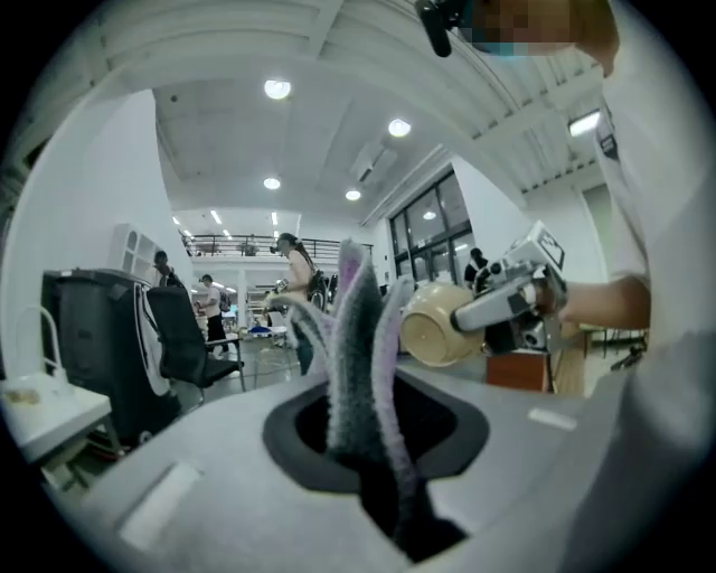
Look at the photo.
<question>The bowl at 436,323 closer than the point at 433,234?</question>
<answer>yes</answer>
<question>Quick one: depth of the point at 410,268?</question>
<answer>6.30 m</answer>
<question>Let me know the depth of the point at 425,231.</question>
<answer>5.56 m</answer>
